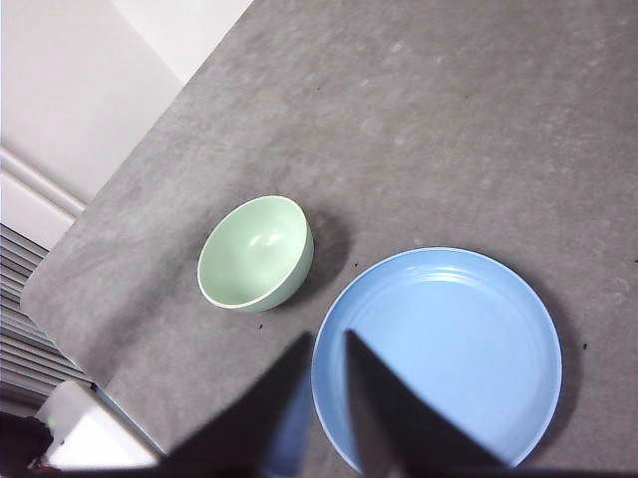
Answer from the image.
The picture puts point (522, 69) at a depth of 50.4 cm.
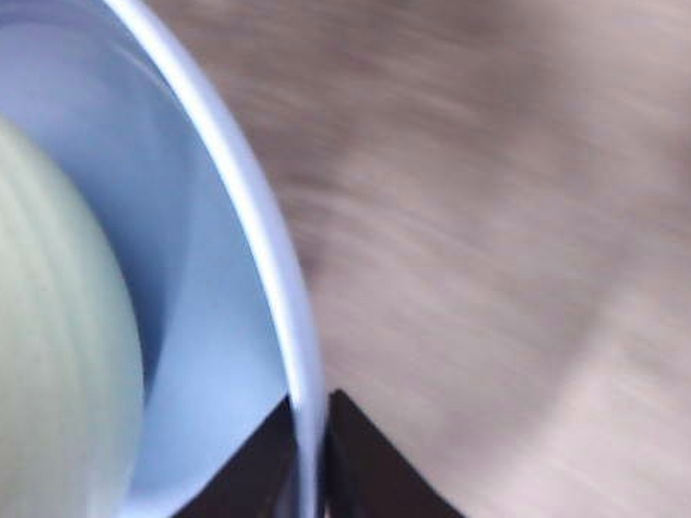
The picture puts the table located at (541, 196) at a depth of 15.4 cm.
